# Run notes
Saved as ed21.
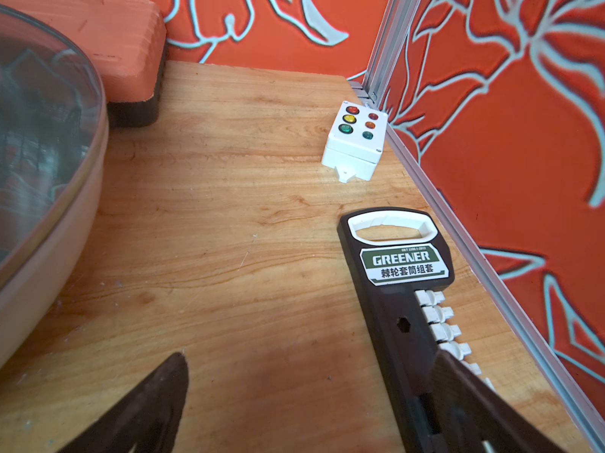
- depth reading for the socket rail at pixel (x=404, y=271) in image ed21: 0.196 m.
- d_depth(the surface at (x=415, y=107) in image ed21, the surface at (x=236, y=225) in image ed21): 0.177 m.
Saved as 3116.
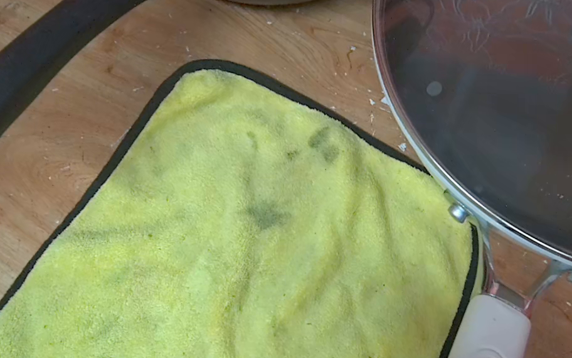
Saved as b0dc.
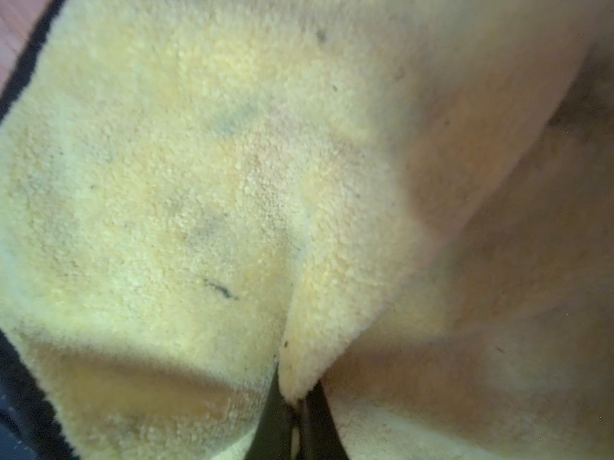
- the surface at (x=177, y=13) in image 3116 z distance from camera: 0.428 m.
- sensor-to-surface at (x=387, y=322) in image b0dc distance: 0.091 m.
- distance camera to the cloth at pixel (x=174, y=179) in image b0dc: 0.075 m.
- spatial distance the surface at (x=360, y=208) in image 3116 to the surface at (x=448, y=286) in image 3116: 0.084 m.
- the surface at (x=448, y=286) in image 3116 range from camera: 0.280 m.
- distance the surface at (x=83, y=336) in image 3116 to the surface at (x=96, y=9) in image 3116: 0.199 m.
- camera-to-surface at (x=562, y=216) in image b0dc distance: 0.084 m.
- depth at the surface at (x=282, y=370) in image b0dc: 0.083 m.
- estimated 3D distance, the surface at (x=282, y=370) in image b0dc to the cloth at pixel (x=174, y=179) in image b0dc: 0.065 m.
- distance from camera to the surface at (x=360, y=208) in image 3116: 0.316 m.
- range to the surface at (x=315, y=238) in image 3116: 0.310 m.
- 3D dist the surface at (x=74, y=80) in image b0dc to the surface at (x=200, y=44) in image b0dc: 0.039 m.
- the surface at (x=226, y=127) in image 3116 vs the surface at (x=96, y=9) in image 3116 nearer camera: The surface at (x=96, y=9) in image 3116.
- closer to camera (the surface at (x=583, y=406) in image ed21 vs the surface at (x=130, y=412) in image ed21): The surface at (x=130, y=412) in image ed21.
